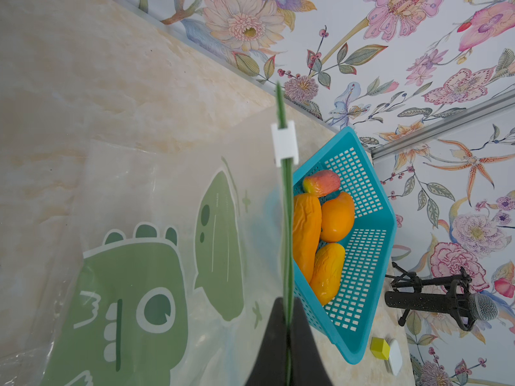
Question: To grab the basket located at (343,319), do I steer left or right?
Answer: Relative to the gripper, the basket located at (343,319) is on the right.

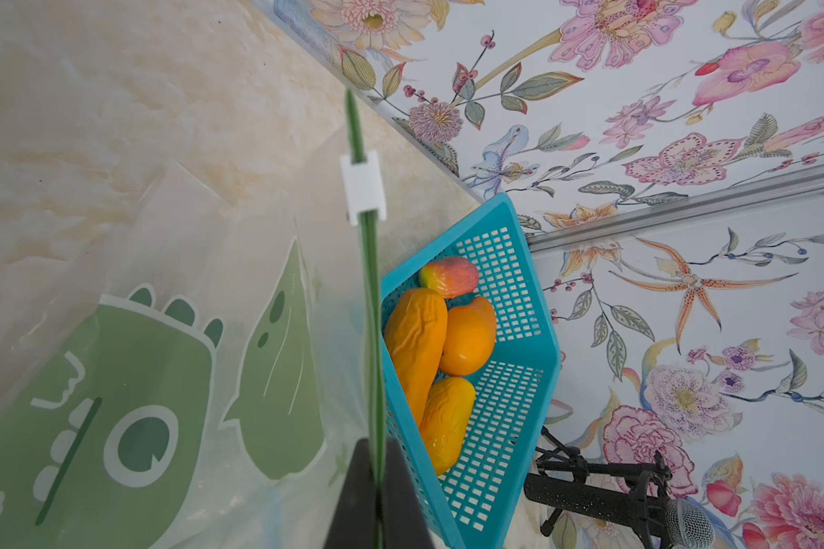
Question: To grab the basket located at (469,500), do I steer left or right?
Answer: Relative to the gripper, the basket located at (469,500) is on the right.

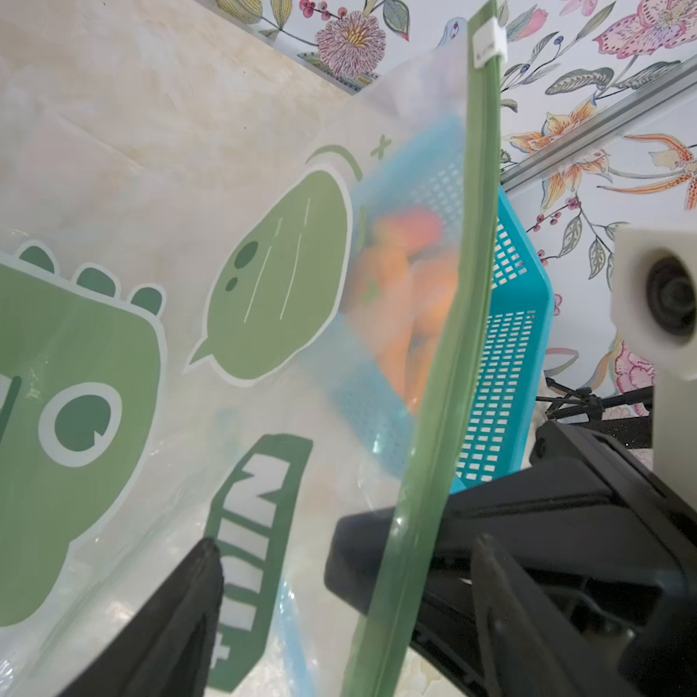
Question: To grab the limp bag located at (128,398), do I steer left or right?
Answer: Relative to the gripper, the limp bag located at (128,398) is on the left.

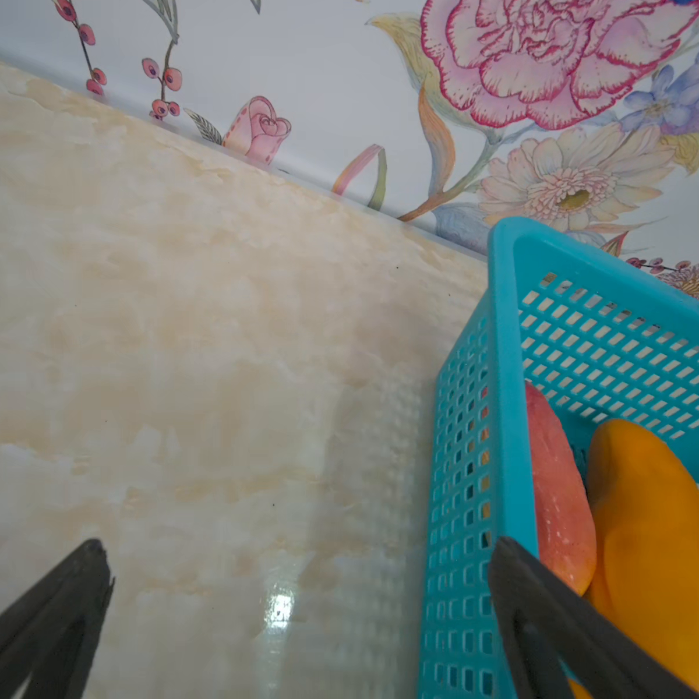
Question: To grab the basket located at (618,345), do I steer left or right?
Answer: Relative to the gripper, the basket located at (618,345) is on the right.

